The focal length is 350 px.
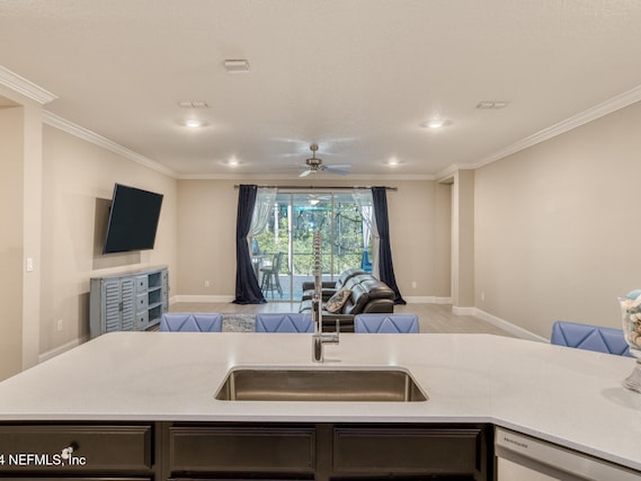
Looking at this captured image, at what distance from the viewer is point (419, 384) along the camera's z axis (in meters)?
1.38

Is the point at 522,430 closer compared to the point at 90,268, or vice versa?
the point at 522,430

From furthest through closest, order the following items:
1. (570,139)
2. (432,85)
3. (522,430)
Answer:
(570,139) → (432,85) → (522,430)

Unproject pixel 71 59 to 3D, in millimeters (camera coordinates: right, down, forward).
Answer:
(-1796, -1310, 2526)

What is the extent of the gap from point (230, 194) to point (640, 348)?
6.84m

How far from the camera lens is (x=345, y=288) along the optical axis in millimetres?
4473

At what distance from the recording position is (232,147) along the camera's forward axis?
498cm

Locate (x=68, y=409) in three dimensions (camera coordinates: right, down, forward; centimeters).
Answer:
(-83, 56, 115)

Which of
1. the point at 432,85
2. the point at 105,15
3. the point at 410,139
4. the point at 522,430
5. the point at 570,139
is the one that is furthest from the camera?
the point at 410,139

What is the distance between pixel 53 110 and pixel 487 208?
19.4ft

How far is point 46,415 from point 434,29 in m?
2.64

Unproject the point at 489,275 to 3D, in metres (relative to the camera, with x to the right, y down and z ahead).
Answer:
(2.75, 0.57, 5.60)

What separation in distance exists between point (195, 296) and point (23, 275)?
14.4 feet

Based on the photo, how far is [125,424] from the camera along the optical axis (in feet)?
3.82

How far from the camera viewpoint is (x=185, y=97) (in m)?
3.18

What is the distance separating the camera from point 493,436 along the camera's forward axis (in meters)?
1.14

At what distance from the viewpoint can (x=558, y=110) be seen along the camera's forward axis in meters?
3.48

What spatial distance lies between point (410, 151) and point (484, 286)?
259 centimetres

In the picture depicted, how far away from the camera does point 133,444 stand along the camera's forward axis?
1164 mm

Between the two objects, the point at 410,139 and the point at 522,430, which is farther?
the point at 410,139

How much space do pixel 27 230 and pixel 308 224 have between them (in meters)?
4.84

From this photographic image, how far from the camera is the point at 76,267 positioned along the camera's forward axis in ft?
13.7

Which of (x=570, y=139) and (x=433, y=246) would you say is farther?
(x=433, y=246)
